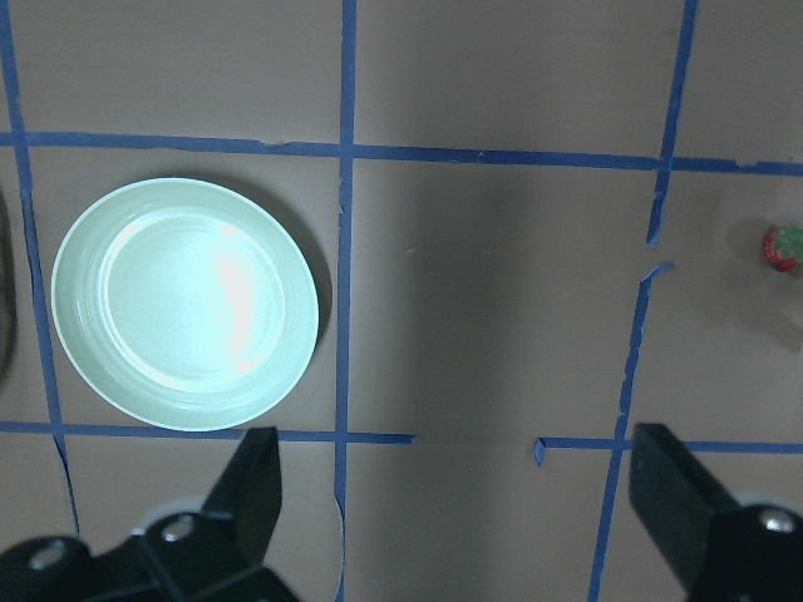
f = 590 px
what's the side-to-side gap from the fingers to the plate at pixel x=188, y=301
(in centimetres) A rough figure will do. Digits only. Use signs: + is right.
-19
How far ahead along the tool axis is the plate at pixel x=188, y=301 from the TCP (centimetres)? A rough figure will do. Digits only.
29
